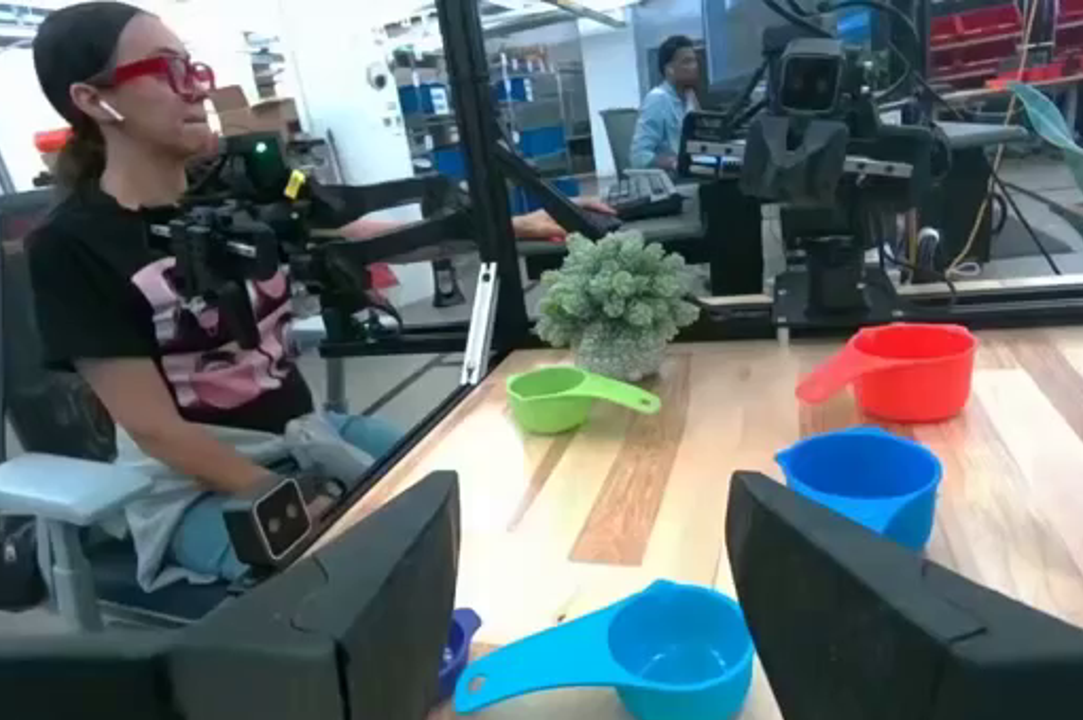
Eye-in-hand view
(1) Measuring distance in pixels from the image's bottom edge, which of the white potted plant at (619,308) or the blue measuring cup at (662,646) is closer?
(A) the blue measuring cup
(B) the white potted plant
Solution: A
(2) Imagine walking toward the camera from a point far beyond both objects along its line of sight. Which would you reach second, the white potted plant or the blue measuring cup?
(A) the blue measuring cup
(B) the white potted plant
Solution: A
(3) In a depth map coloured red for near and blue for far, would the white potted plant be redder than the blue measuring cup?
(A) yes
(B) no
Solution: B
